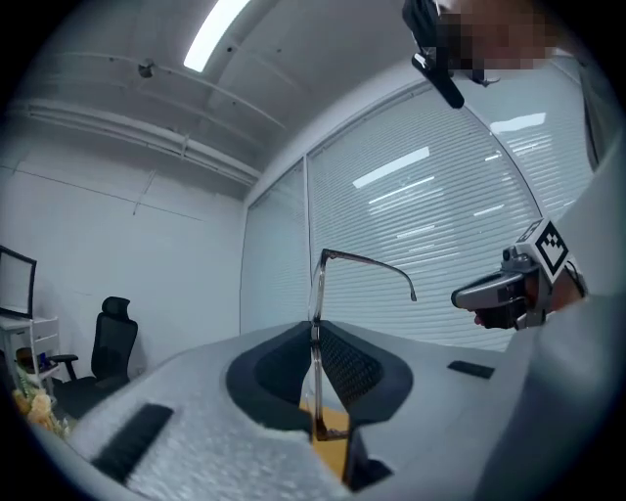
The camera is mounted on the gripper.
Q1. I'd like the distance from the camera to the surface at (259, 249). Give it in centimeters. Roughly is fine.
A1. 141 centimeters

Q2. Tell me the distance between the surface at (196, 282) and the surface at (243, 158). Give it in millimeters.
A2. 2045 millimeters

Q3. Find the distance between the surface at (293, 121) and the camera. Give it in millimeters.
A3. 1591 millimeters

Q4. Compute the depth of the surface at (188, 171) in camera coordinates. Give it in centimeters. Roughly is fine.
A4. 161 centimeters

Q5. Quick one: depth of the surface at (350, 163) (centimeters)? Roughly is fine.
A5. 85 centimeters

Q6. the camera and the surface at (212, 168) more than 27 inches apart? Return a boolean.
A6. True

